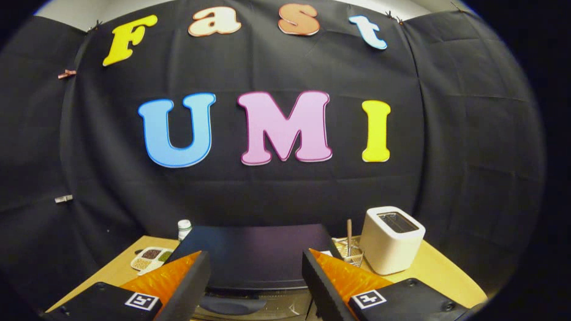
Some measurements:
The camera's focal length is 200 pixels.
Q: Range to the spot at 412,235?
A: about 16.0in
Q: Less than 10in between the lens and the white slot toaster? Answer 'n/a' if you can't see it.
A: nope
